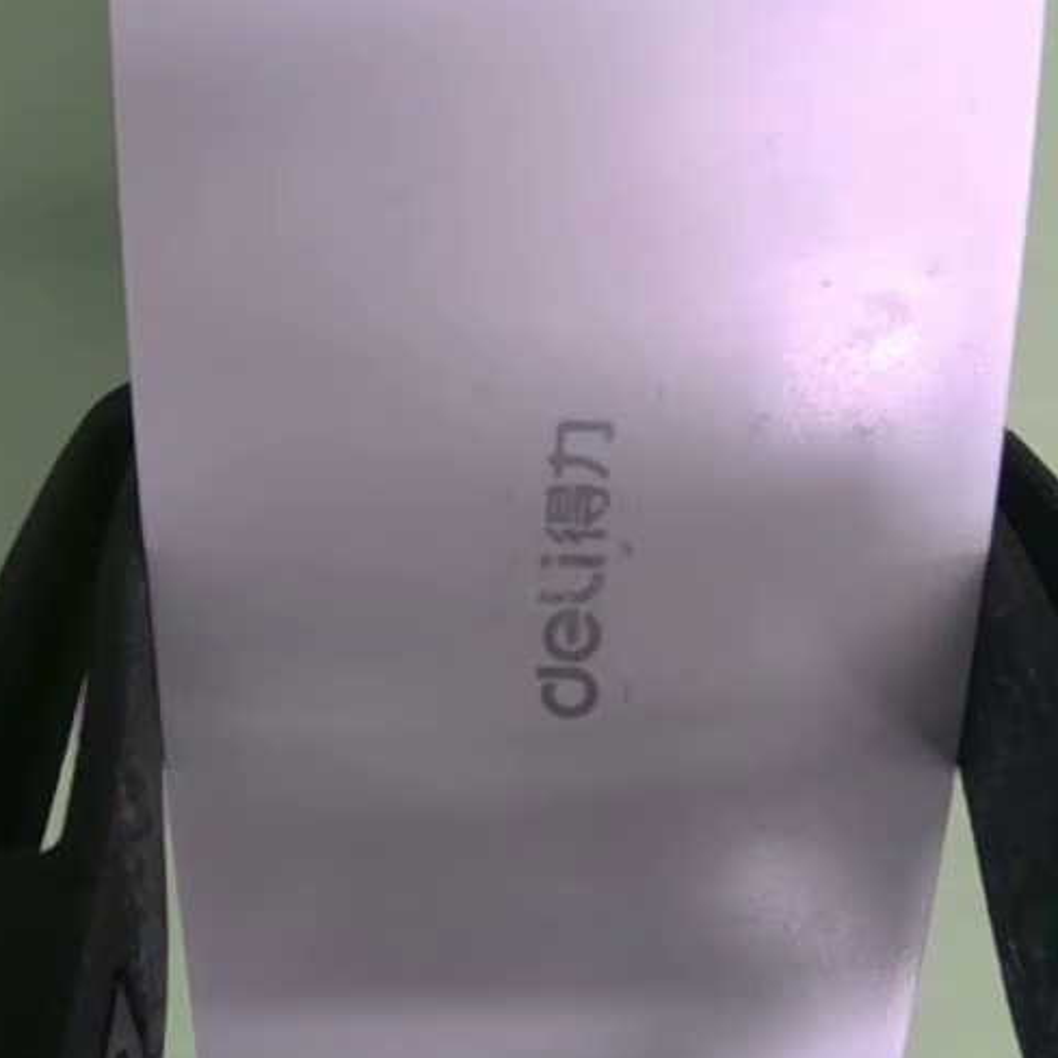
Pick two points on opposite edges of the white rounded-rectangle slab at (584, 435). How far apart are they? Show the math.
Physical size: about 6.5 cm
Endpoints: (139, 435), (998, 435)
Size in pixels = 998 - 139 = 859 px
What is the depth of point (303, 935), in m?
0.12
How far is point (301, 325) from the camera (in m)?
0.10
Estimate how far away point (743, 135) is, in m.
0.10
